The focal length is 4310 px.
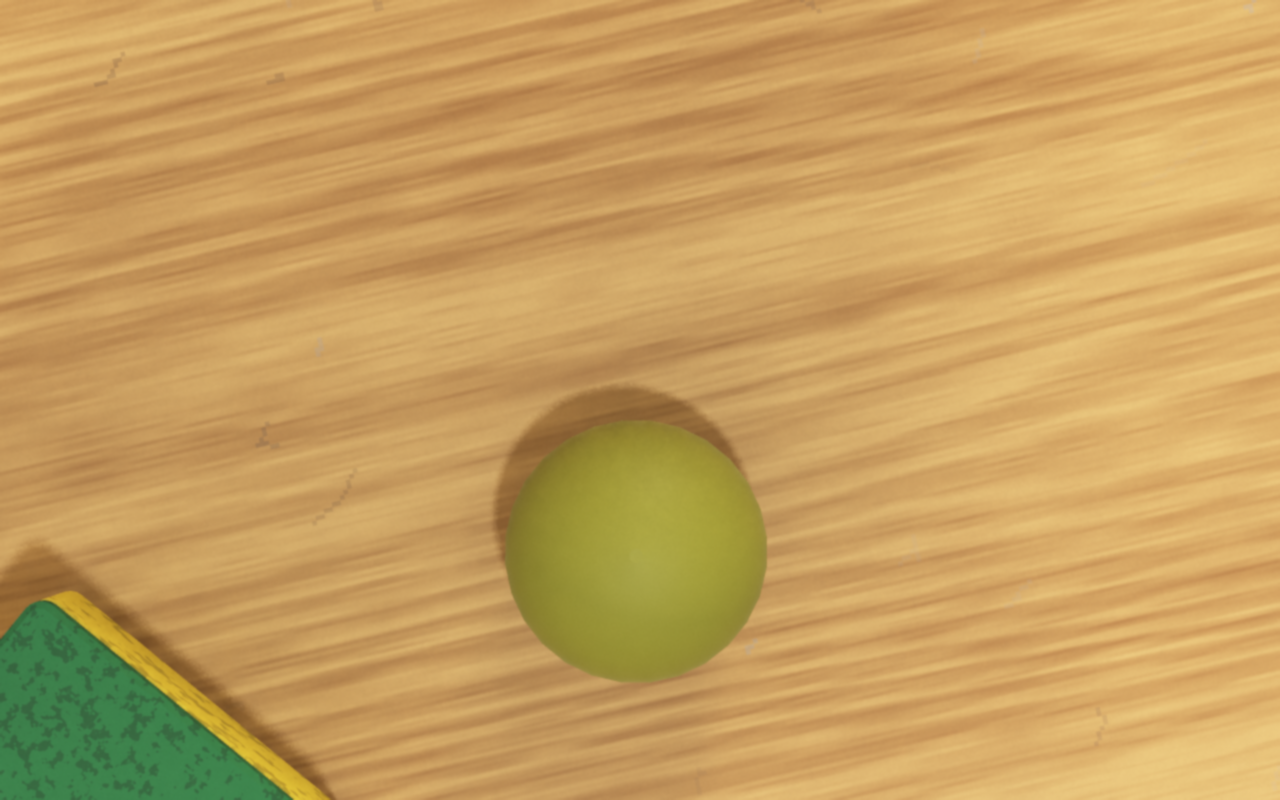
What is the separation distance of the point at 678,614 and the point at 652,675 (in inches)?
0.55

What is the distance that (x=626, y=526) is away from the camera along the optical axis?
63.3cm

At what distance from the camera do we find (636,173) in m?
0.67

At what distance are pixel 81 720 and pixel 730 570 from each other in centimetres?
9.8

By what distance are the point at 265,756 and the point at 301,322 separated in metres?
0.07

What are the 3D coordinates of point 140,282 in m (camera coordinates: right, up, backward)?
(-0.078, 0.018, -0.672)

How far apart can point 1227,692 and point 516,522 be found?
117 millimetres

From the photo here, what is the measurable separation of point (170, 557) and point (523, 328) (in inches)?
2.58

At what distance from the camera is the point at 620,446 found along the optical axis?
0.64 metres

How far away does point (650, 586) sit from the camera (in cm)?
63.3

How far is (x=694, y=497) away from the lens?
2.088ft

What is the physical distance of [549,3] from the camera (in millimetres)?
672

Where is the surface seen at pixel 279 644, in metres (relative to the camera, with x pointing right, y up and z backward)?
(-0.056, -0.038, -0.672)

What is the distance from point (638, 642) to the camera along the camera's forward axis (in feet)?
2.09

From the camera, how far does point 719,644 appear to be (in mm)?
645

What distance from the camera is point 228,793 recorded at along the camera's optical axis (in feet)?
2.09

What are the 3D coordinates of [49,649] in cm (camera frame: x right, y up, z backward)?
(-8.7, -3.7, -63.6)

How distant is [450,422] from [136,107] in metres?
0.07
